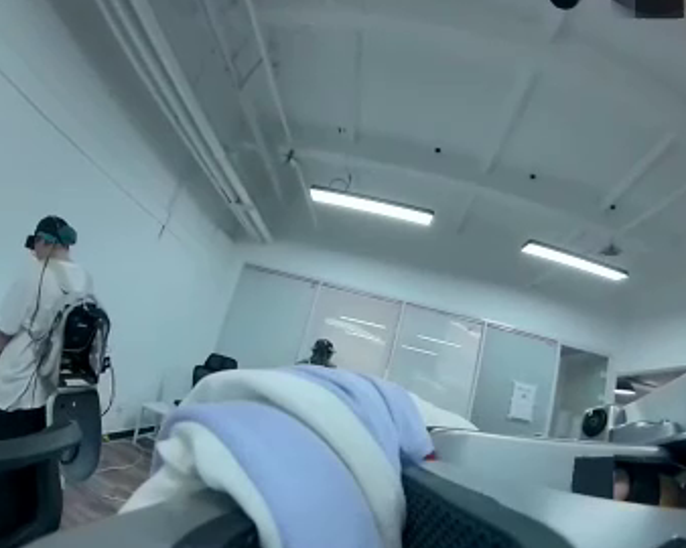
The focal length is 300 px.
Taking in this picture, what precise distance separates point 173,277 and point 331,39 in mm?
2676

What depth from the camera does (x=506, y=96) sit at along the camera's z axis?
229.2cm

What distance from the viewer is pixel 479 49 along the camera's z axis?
199.3 centimetres

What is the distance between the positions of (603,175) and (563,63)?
4.604 feet

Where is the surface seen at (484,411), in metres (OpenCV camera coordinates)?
(1.682, 1.607, 3.198)

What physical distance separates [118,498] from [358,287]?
319.1 centimetres

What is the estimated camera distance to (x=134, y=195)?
233.3 cm

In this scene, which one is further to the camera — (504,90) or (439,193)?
(439,193)

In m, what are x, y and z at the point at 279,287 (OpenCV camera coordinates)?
(-0.819, 0.161, 3.890)

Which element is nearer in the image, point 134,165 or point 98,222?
point 98,222

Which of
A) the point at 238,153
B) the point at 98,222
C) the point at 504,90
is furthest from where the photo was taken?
the point at 238,153

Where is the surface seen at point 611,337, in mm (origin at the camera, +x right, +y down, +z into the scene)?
(3798, 803, 3395)

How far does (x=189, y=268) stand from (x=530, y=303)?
166.92 inches

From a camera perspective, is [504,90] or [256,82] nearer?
[504,90]

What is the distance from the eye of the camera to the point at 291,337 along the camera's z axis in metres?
3.64

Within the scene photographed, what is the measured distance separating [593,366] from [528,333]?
1177 mm

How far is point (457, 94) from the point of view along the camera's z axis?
8.045 ft

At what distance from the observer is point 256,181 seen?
155.69 inches

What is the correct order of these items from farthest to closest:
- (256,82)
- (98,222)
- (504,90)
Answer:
(256,82) > (504,90) > (98,222)

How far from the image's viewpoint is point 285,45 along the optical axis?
2.44m

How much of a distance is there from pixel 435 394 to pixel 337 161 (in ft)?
9.50

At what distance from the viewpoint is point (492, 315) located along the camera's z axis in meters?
3.64

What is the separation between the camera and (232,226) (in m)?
4.02
